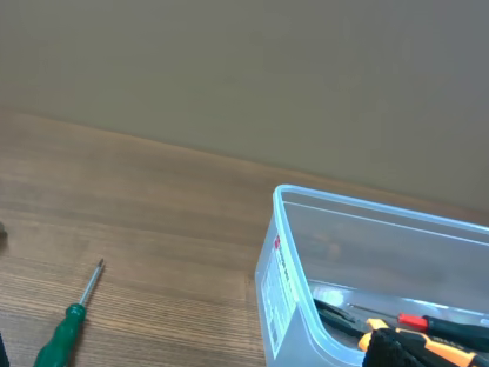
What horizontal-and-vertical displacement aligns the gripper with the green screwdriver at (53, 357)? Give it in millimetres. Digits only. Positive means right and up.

(-89, -124)

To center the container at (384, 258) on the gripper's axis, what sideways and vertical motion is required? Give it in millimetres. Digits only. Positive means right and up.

(193, -133)

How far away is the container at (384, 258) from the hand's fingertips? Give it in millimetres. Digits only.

339

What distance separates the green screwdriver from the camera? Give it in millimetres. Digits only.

250

